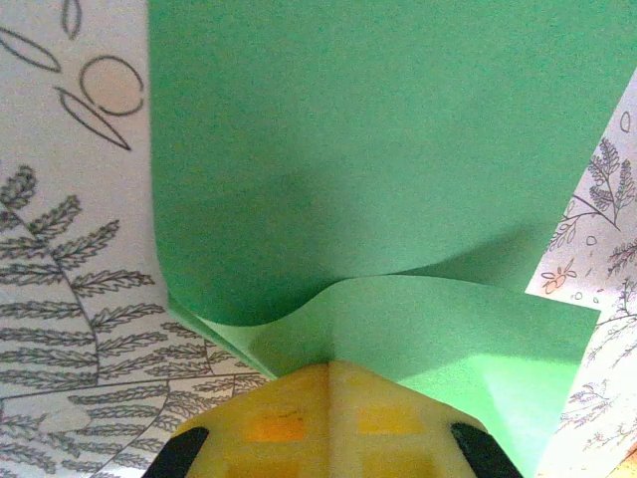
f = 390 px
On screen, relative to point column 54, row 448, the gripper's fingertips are higher.
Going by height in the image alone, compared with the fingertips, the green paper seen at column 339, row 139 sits higher.
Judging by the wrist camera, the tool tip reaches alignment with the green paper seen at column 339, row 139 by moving up.
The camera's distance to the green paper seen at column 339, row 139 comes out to 7 cm.
